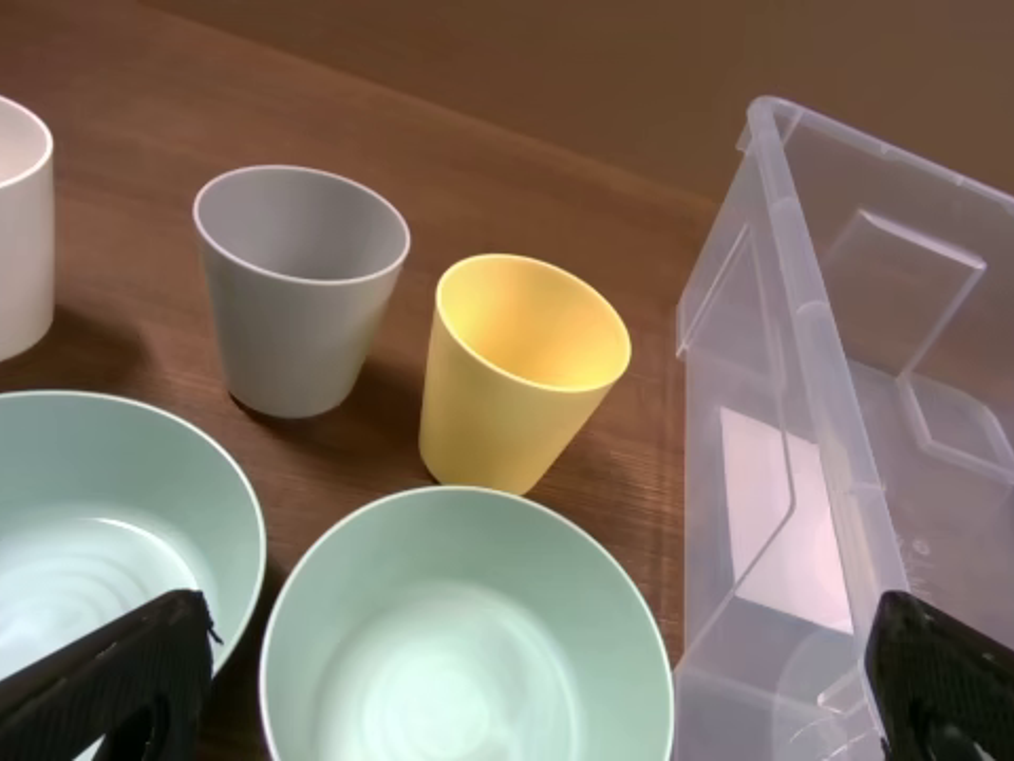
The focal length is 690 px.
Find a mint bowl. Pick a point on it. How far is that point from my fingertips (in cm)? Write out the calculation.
Where the fingertips would meet: pixel (538, 624), depth ≈ 9.5 cm
Mint bowl: pixel (470, 633), depth ≈ 24.7 cm
Ahead = object depth − fingertip depth = 24.7 − 9.5 = 15.2 cm
Right of the fingertips ≈ -2.6 cm
Down from the fingertips ≈ 5.7 cm
Straight-line distance = √(ahead² + right² + down²) = √(15.2² + (-2.6)² + 5.7²) = 16.4 cm
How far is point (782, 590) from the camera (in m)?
0.220
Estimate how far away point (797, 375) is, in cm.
22.5
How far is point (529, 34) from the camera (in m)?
0.534
